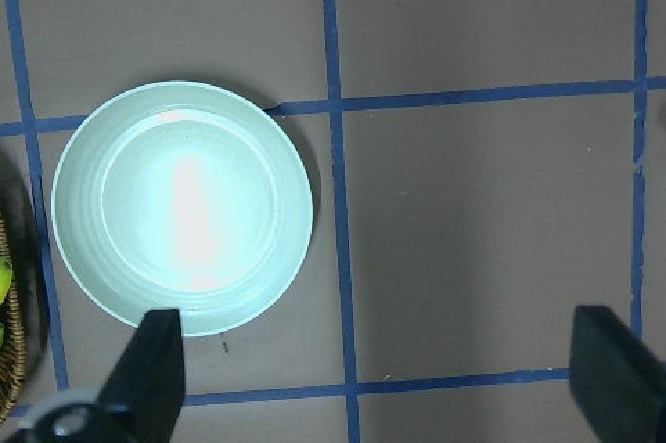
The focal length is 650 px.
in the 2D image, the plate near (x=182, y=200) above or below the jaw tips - Above.
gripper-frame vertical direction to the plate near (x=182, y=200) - Down.
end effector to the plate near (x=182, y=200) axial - 0.340 m.
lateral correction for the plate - Left.
